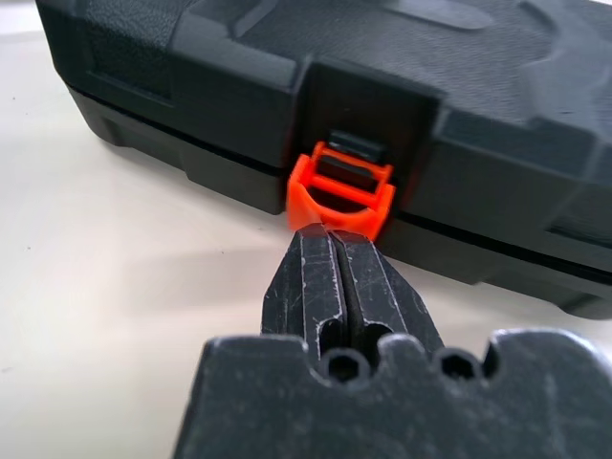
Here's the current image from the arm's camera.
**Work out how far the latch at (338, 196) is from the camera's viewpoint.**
102 millimeters from the camera.

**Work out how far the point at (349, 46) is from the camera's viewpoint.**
101 millimeters from the camera.

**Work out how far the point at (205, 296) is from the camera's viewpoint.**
117 millimeters from the camera.

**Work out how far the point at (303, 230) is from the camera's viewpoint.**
96 millimeters from the camera.

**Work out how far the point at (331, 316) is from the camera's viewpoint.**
61 millimeters from the camera.

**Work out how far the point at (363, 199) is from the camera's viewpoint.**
99 millimeters from the camera.

